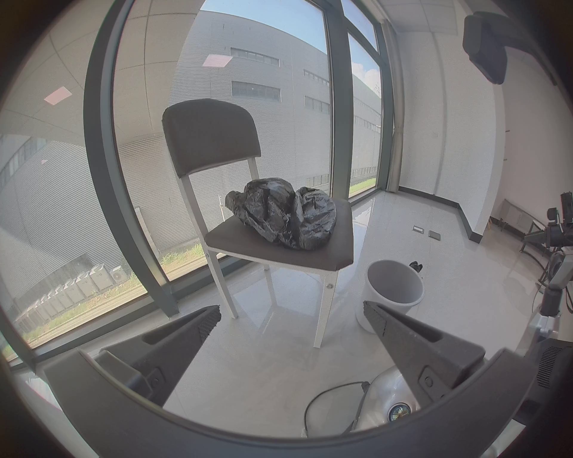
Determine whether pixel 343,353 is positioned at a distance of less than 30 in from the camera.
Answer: yes
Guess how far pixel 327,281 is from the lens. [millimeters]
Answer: 318 mm
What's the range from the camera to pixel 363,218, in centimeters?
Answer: 139.4 cm
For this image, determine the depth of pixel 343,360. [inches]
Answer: 16.8 in
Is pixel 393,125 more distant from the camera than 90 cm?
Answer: yes
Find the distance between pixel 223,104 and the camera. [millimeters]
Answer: 378 mm
